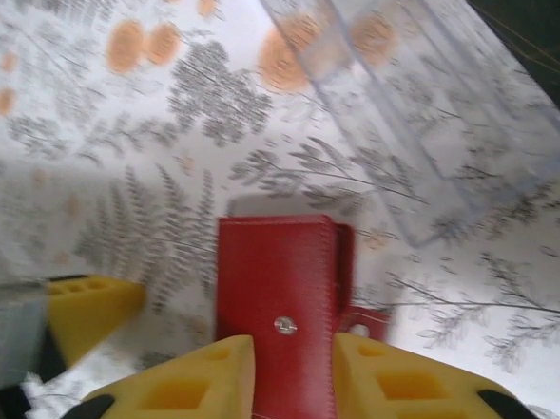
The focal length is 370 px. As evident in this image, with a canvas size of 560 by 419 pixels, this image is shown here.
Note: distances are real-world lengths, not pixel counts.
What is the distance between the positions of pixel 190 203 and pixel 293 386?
0.123 meters

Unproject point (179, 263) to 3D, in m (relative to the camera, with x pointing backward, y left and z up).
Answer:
(-0.237, 0.064, -0.034)

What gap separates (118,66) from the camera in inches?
11.02

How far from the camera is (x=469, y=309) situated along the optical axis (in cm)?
15.3

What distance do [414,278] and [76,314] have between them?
7.39 inches

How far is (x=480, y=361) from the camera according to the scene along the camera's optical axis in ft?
0.489

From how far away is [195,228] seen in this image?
0.759 feet

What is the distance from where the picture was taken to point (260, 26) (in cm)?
21.6

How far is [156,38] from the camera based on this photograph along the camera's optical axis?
0.260 metres

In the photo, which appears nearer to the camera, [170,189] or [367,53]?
[367,53]

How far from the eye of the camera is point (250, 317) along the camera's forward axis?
0.604ft

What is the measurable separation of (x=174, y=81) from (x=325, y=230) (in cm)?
15.7

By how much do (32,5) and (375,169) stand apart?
369 mm

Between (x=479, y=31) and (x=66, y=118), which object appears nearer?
(x=479, y=31)

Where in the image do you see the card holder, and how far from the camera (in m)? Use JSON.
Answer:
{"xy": [281, 296], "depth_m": 0.175}

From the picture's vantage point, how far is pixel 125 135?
270 millimetres

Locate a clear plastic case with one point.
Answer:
(429, 124)

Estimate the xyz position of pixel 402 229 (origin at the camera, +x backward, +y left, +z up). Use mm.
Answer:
(-168, -56, -9)

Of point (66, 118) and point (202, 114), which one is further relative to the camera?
point (66, 118)
